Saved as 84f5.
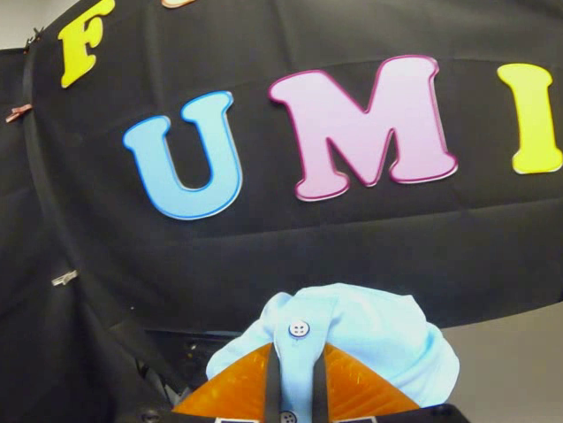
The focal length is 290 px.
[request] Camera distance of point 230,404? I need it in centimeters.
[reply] 7.8 cm
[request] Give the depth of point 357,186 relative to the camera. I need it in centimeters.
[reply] 60.9 cm
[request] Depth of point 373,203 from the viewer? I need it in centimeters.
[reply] 61.2 cm
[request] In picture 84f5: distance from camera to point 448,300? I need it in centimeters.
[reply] 63.6 cm
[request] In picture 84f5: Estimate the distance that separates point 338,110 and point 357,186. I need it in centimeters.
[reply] 19.0 cm
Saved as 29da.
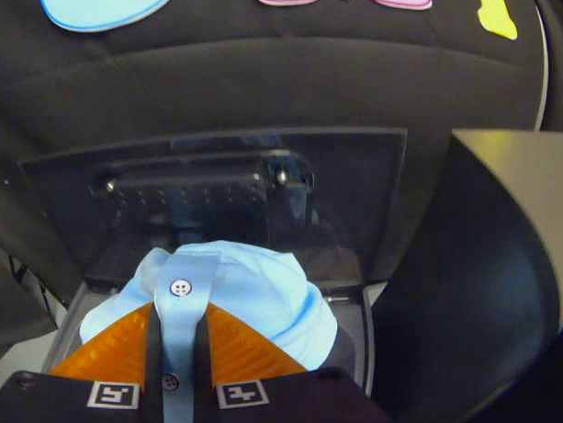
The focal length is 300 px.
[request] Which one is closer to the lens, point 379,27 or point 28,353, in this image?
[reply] Point 379,27
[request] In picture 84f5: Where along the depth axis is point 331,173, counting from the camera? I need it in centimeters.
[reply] 61.4 cm
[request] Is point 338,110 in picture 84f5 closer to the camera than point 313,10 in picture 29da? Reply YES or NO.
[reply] NO
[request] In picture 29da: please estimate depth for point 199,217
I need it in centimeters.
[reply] 24.6 cm
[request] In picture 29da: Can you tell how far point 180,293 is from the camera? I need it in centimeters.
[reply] 12.6 cm
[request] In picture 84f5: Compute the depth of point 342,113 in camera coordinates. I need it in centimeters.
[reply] 56.5 cm
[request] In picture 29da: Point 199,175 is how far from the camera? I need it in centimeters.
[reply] 22.0 cm
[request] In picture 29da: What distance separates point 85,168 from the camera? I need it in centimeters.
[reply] 21.5 cm
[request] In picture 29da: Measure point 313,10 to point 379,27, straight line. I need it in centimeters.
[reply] 13.1 cm
